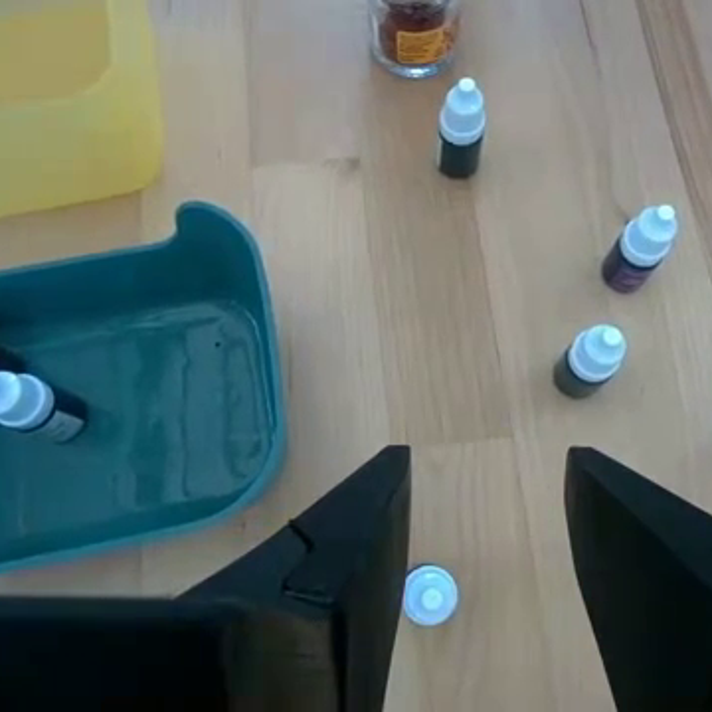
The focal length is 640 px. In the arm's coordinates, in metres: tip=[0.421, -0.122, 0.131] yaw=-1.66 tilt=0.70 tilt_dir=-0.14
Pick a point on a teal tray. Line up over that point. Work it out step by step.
Teal tray: at (216, 428)
Spot straight below the gripper: (442, 538)
Gap right in the image ≈ -0.086 m
Gap up in the image ≈ 0.041 m
Image right, in the arm's axes = (cos(yaw), sin(yaw)) = (cos(-1.66), sin(-1.66)) = (-0.089, -0.996)
Image up, in the arm's axes = (-sin(yaw), cos(yaw)) = (0.996, -0.089)
Move = gap right × image right + gap up × image up = -0.086 × (-0.089, -0.996) + 0.041 × (0.996, -0.089) = (0.048, 0.082) m
Target = tip + move = (0.421, -0.122) + (0.048, 0.082) = (0.469, -0.040) m
Length of the move = √(0.048² + 0.082²) = 0.095 m
Lined up before moving (within 0.02 m)? 0.095 ≥ 0.02, so no
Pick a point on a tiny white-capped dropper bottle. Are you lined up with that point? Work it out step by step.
Tiny white-capped dropper bottle: at (430, 592)
Spot straight below the gripper: (442, 538)
Gap right in the image ≈ -0.006 m
Gap up in the image ≈ -0.019 m
Image right, in the arm's axes = (cos(yaw), sin(yaw)) = (cos(-1.66), sin(-1.66)) = (-0.089, -0.996)
Image up, in the arm's axes = (-sin(yaw), cos(yaw)) = (0.996, -0.089)
Move = gap right × image right + gap up × image up = -0.006 × (-0.089, -0.996) + (-0.019) × (0.996, -0.089) = (-0.018, 0.008) m
Target = tip + move = (0.421, -0.122) + (-0.018, 0.008) = (0.403, -0.114) m
Length of the move = √((-0.018)² + 0.008²) = 0.01970 m
Lined up (within 0.02 m)? 0.01970 < 0.02, so yes
